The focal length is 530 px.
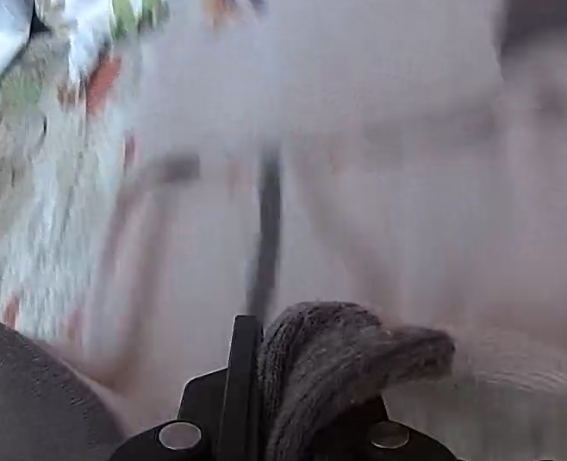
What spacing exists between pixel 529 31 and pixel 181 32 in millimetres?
399

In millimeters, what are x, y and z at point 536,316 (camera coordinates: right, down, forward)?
(101, 36, 194)

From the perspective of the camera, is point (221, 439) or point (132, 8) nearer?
point (221, 439)

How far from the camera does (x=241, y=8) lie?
46.2 cm

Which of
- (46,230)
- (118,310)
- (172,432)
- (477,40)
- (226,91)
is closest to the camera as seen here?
(172,432)

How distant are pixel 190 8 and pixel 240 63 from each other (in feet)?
0.55

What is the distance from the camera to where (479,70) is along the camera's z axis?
0.26m

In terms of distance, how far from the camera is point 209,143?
40.8cm

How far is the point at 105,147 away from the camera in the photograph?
1.891ft

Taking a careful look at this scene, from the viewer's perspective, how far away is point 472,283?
8.62 inches

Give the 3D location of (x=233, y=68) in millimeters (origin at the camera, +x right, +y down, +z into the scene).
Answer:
(-43, -138, 436)

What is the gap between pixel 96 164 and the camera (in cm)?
57.4

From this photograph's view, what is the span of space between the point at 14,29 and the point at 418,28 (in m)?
0.79

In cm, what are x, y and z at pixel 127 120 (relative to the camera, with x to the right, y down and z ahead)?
(-17.4, -12.1, 56.2)

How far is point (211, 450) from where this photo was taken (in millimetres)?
78

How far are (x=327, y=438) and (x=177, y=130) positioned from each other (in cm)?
41.0

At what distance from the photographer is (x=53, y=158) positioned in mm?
669

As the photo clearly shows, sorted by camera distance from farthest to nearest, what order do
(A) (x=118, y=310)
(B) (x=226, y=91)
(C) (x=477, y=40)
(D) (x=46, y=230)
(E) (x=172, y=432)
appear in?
1. (D) (x=46, y=230)
2. (B) (x=226, y=91)
3. (A) (x=118, y=310)
4. (C) (x=477, y=40)
5. (E) (x=172, y=432)

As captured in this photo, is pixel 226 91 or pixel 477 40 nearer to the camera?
pixel 477 40

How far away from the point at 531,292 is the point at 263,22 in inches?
12.77

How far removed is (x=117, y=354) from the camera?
351 millimetres

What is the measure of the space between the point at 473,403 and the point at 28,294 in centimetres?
52.1
